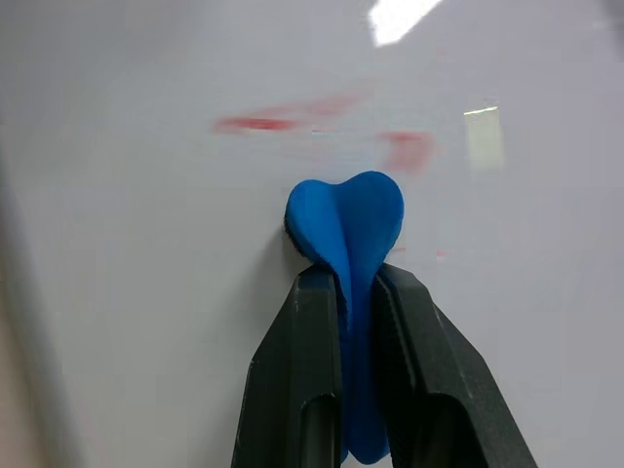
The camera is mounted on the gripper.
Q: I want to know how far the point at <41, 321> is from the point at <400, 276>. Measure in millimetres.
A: 89
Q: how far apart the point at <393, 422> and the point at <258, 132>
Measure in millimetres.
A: 81
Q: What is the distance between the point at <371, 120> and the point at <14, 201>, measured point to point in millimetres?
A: 101
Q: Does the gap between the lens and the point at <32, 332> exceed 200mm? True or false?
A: False
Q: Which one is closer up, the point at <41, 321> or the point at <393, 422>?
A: point at <393, 422>
